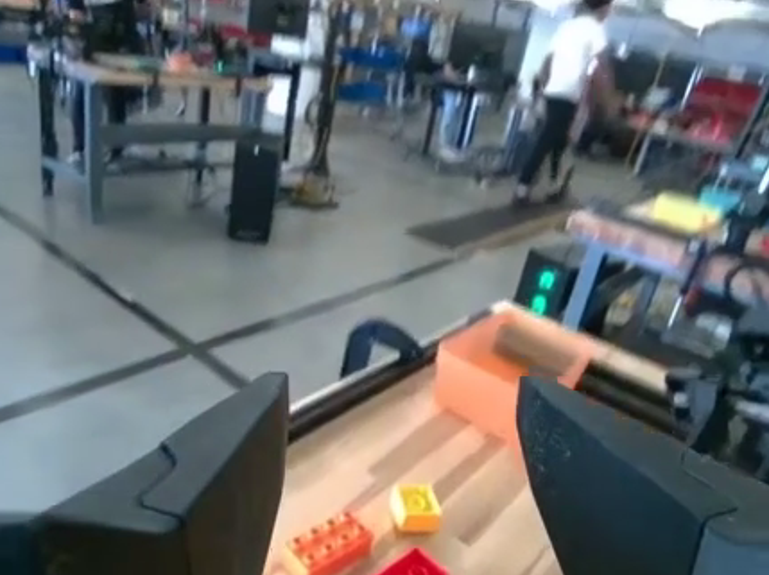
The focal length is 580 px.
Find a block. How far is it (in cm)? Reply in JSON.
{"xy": [327, 549], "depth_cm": 41.8}
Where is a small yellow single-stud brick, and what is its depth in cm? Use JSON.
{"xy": [414, 504], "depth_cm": 47.7}
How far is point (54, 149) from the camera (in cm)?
372.6
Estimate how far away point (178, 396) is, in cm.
204.8
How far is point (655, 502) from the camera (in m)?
0.067
